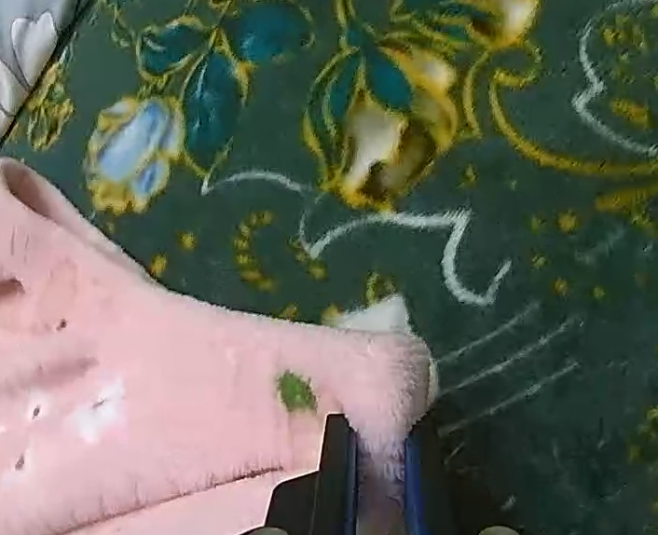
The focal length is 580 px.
Tell me how far into the scene point (370,141) sits, measured from the camera. Measure in cm. 19.7 cm
How far away does point (404,241) sit from the point where this was shot (cm)? 18.2 cm
Which one is farther, camera-wise: point (277,293) or point (467,377)? point (277,293)
What's the range from the camera to point (144,509) (cm)? 18.3 cm
